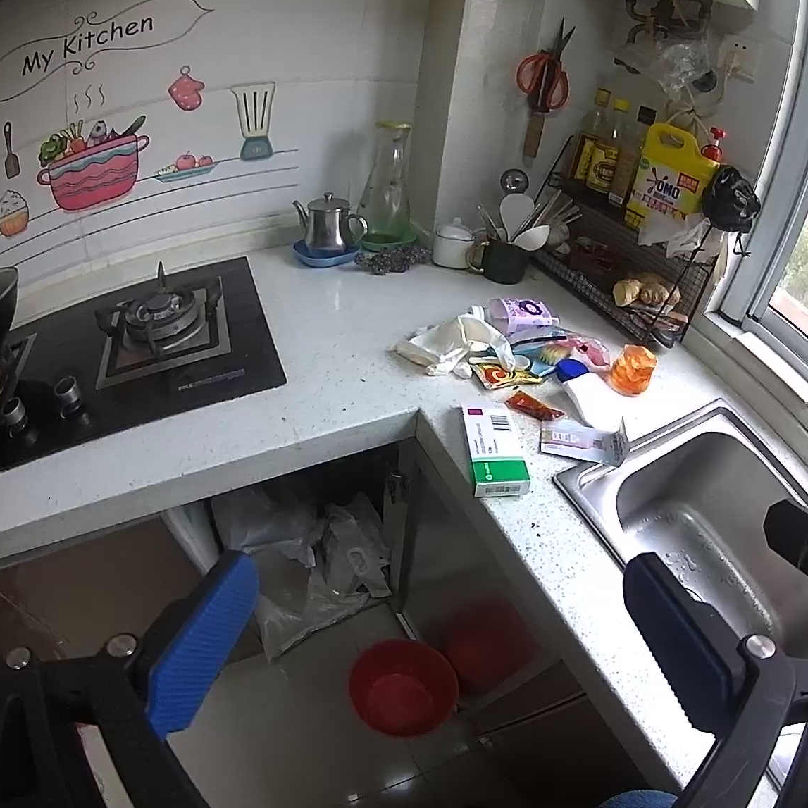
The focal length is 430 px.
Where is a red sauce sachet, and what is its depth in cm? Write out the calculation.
Position in the image: (534, 405)
Edge pixels: (510, 396), (556, 419)
Apparent size = √((556 - 510)² + (419 - 396)²) = 51 px
Actual size ≈ 6.5 cm
Distance from the camera = focal length × actual size / apparent size = 430 × 6.5 / 51 = 54.8 cm
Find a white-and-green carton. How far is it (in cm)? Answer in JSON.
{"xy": [495, 451], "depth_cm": 44.1}
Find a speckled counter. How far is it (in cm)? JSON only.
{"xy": [353, 376], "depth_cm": 53.8}
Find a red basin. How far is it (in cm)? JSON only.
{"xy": [401, 687], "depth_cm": 86.3}
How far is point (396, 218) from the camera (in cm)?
78.7
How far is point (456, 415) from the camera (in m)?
0.512
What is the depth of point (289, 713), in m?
0.837
